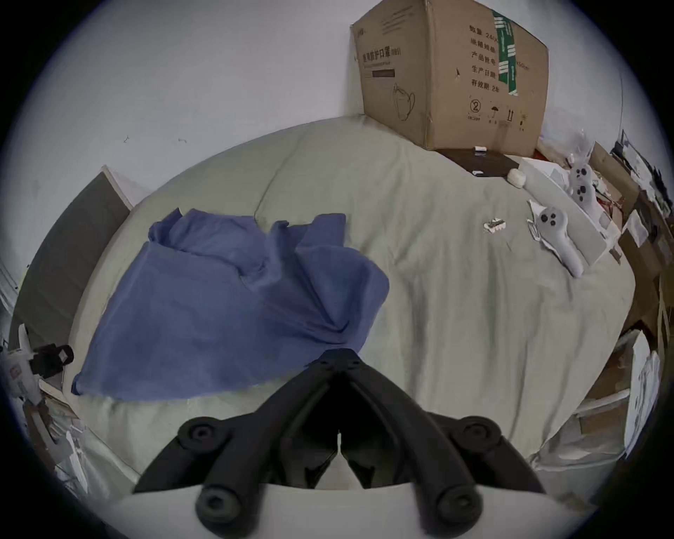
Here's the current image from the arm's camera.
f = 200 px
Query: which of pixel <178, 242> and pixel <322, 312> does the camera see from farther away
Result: pixel <178, 242>
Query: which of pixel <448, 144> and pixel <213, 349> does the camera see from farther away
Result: pixel <448, 144>
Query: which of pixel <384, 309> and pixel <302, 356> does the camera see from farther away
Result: pixel <384, 309>
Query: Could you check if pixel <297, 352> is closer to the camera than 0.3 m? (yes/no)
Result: yes
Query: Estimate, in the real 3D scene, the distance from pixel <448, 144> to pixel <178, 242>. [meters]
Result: 0.691 m
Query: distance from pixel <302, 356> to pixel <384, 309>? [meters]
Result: 0.092 m
